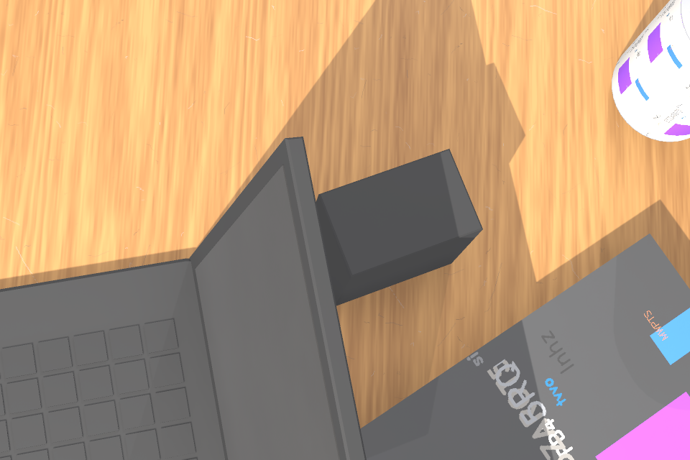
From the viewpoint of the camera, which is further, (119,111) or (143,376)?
(119,111)

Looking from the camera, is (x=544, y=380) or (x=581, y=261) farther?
(x=581, y=261)

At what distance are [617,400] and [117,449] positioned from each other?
27.0cm

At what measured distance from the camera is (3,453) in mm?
664

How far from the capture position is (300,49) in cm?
74.9

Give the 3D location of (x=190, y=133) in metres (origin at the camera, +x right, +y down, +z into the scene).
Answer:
(-0.089, -0.056, 0.729)

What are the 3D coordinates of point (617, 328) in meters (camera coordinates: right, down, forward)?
(0.150, 0.054, 0.697)

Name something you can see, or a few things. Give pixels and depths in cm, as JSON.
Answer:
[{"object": "box", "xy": [395, 225], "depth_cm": 64.1}]

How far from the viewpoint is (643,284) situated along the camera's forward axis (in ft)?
2.311

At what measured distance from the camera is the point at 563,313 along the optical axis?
695 millimetres

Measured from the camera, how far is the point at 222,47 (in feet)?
2.439

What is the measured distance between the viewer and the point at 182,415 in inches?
26.70

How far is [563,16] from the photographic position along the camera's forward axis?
0.773 m

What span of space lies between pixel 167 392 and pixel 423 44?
257 mm

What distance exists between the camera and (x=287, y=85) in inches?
29.23

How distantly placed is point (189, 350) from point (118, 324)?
4.1 centimetres

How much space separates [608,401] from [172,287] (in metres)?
0.245

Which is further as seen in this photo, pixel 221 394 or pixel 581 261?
pixel 581 261
